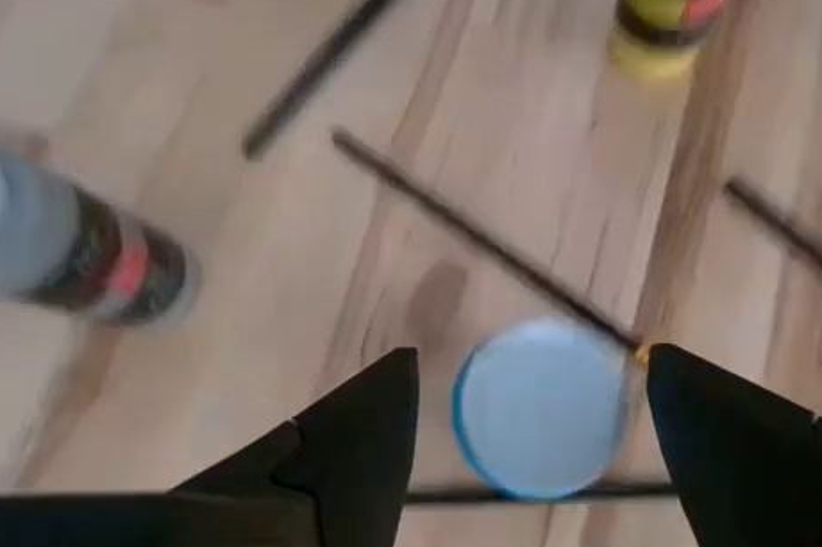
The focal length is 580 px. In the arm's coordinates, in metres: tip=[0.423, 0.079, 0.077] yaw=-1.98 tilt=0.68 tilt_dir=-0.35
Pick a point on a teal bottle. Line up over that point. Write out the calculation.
Teal bottle: at (544, 404)
Spot straight below the gripper: (545, 365)
Error right in the image ≈ -0.001 m
Error up in the image ≈ -0.008 m
Image right, in the arm's axes = (cos(yaw), sin(yaw)) = (cos(-1.98), sin(-1.98)) = (-0.398, -0.917)
Image up, in the arm's axes = (-sin(yaw), cos(yaw)) = (0.917, -0.398)
Move = error right * image right + error up * image up = -0.001 * (-0.398, -0.917) + (-0.008) * (0.917, -0.398) = (-0.007, 0.004) m
Goal = tip + move = (0.423, 0.079) + (-0.007, 0.004) = (0.416, 0.083) m
Distance to move = sqrt((-0.007)^2 + 0.004^2) = 0.008 m
Lined up already (within 0.02 m)? 0.008 < 0.02, so yes
